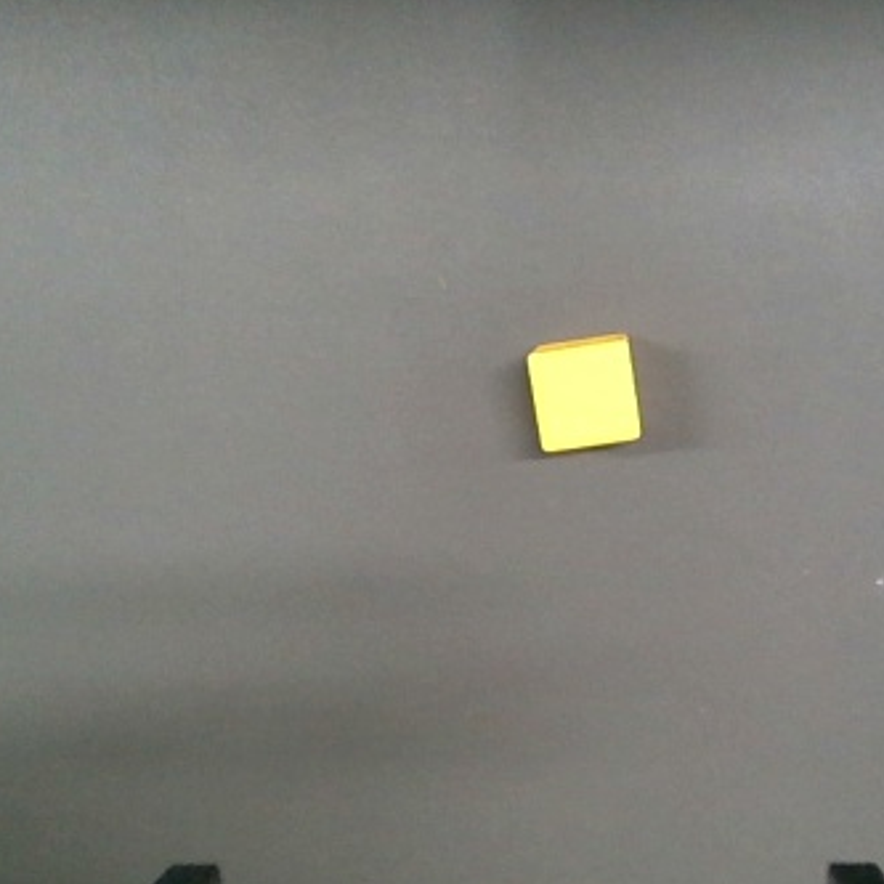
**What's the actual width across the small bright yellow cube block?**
About 2.0 inches.

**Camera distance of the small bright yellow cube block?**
20.0 inches, roughly.

